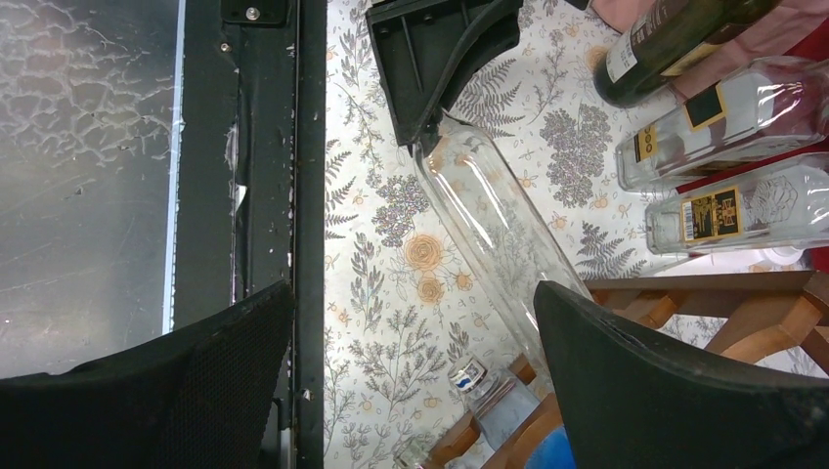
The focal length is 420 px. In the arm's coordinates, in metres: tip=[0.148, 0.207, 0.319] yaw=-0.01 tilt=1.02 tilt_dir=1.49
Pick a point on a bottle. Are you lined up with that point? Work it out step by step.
Bottle: at (683, 28)
Spot straight below the gripper: (389, 297)
Error right in the image ≈ 0.257 m
Error up in the image ≈ 0.233 m
Image right, in the arm's axes = (cos(yaw), sin(yaw)) = (cos(-0.01), sin(-0.01)) = (1.000, -0.010)
Image up, in the arm's axes = (-sin(yaw), cos(yaw)) = (0.010, 1.000)
Move = error right × image right + error up × image up = 0.257 × (1.000, -0.010) + 0.233 × (0.010, 1.000) = (0.259, 0.230) m
Goal = tip + move = (0.148, 0.207) + (0.259, 0.230) = (0.407, 0.437) m
Length of the move = √(0.259² + 0.230²) = 0.346 m
Lined up (within 0.02 m)? 0.346 ≥ 0.02, so no
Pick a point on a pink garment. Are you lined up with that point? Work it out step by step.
Pink garment: at (781, 38)
Spot straight below the gripper: (389, 297)
Error right in the image ≈ 0.335 m
Error up in the image ≈ 0.218 m
Image right, in the arm's axes = (cos(yaw), sin(yaw)) = (cos(-0.01), sin(-0.01)) = (1.000, -0.010)
Image up, in the arm's axes = (-sin(yaw), cos(yaw)) = (0.010, 1.000)
Move = error right × image right + error up × image up = 0.335 × (1.000, -0.010) + 0.218 × (0.010, 1.000) = (0.337, 0.215) m
Goal = tip + move = (0.148, 0.207) + (0.337, 0.215) = (0.485, 0.422) m
Length of the move = √(0.337² + 0.215²) = 0.400 m
Lined up (within 0.02 m)? 0.400 ≥ 0.02, so no
